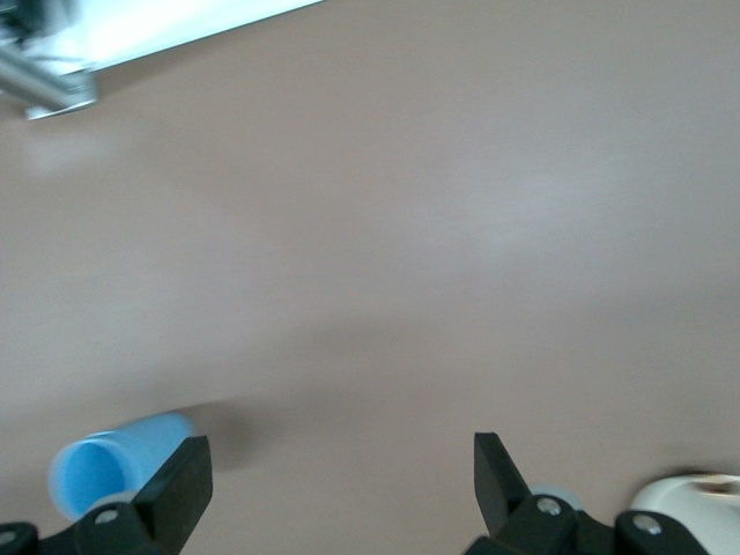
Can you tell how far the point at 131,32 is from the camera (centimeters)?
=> 53.7cm from the camera.
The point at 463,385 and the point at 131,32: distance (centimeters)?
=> ~57.8cm
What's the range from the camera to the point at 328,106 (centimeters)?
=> Roughly 51.7cm.
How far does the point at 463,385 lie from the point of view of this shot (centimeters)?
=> Its depth is about 51.1cm.
